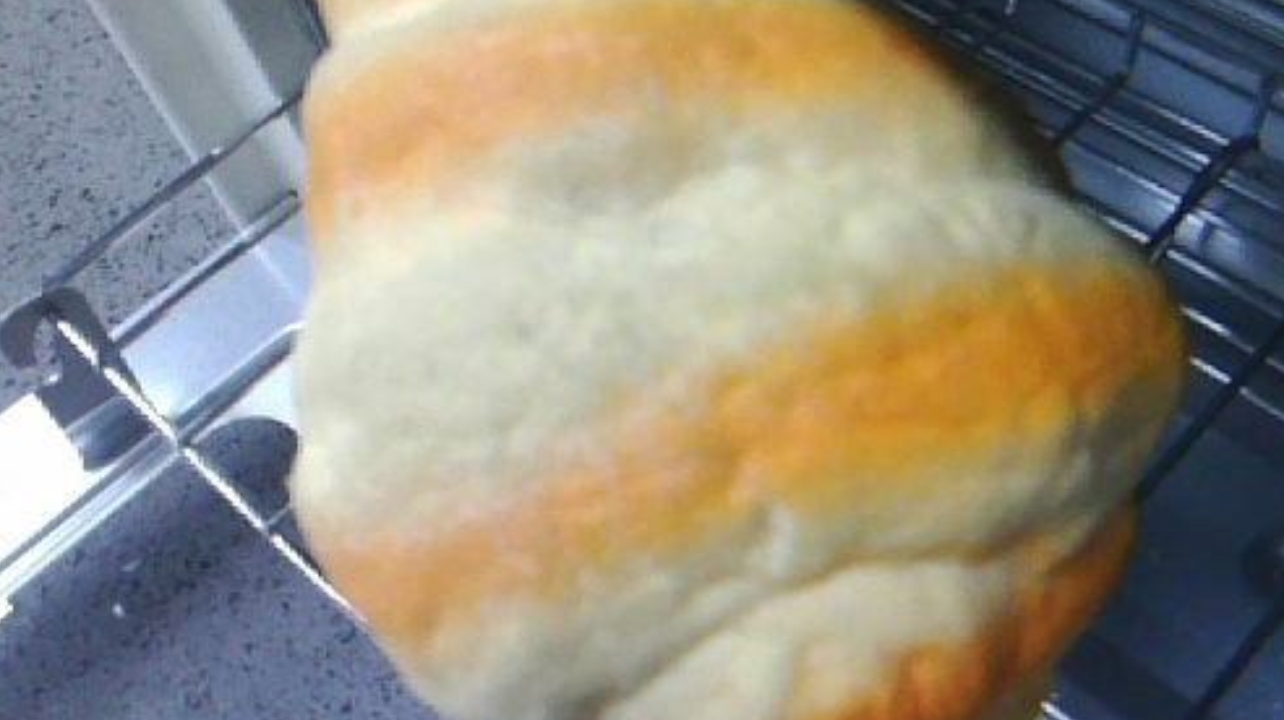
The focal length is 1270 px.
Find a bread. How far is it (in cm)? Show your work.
Position in the image: (737, 400)
Edges: (298, 373), (1180, 373)
Size in the image = 1180 − 298 = 882 px
True size ≈ 7.3 cm
Depth = focal length × true size / size in the image = 1270 × 7.3 / 882 = 10.5 cm
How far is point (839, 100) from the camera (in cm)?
10.1
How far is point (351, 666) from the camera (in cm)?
25.5
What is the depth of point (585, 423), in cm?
9.5
